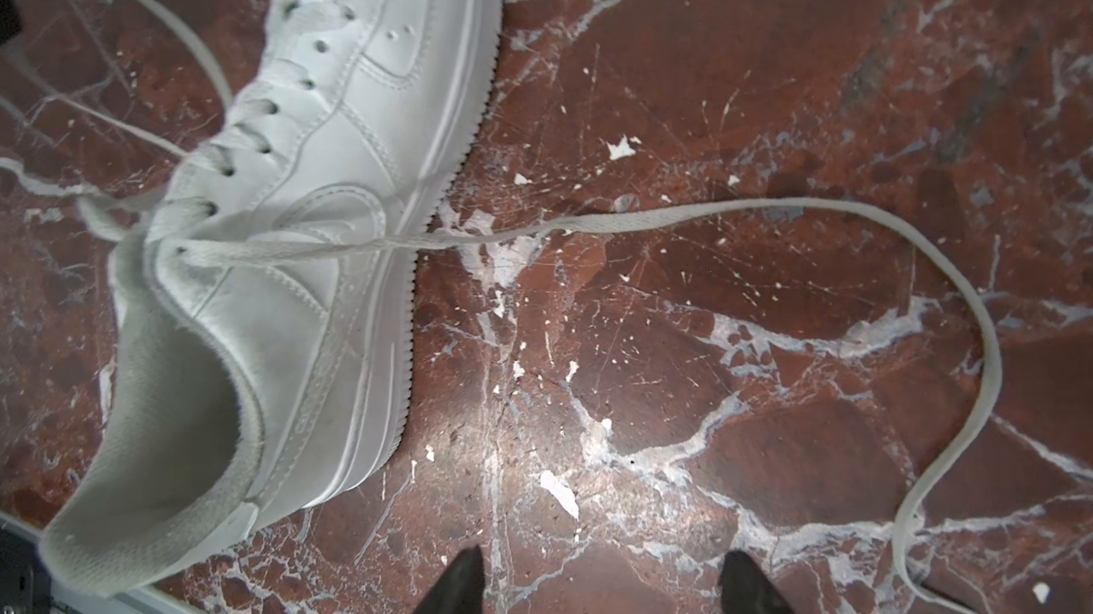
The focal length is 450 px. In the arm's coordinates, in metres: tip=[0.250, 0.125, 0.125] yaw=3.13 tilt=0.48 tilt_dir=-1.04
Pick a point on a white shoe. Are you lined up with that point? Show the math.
White shoe: pixel (263, 358)
Where the gripper would land: (657, 414)
Offset right in the image: about -0.125 m
Offset up in the image: about 0.034 m
Image right, in the arm's axes = (cos(yaw), sin(yaw)) = (cos(3.13), sin(3.13)) = (-1.000, 0.012)
Image up, in the arm's axes = (-sin(yaw), cos(yaw)) = (-0.012, -1.000)
Move = offset right * image right + offset up * image up = -0.125 * (-1.000, 0.012) + 0.034 * (-0.012, -1.000) = (0.125, -0.036) m
Target = tip + move = (0.250, 0.125) + (0.125, -0.036) = (0.375, 0.089) m
Length of the move = sqrt(0.125^2 + (-0.036)^2) = 0.130 m
Lined up (within 0.02 m)? 0.130 >= 0.02, so no
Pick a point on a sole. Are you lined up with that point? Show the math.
Sole: pixel (382, 410)
Where the gripper would land: (657, 414)
Offset right in the image: about -0.131 m
Offset up in the image: about -0.001 m
Image right, in the arm's axes = (cos(yaw), sin(yaw)) = (cos(3.13), sin(3.13)) = (-1.000, 0.012)
Image up, in the arm's axes = (-sin(yaw), cos(yaw)) = (-0.012, -1.000)
Move = offset right * image right + offset up * image up = -0.131 * (-1.000, 0.012) + (-0.001) * (-0.012, -1.000) = (0.131, -0.001) m
Target = tip + move = (0.250, 0.125) + (0.131, -0.001) = (0.381, 0.124) m
Length of the move = sqrt(0.131^2 + (-0.001)^2) = 0.131 m
Lined up (within 0.02 m)? 0.131 >= 0.02, so no
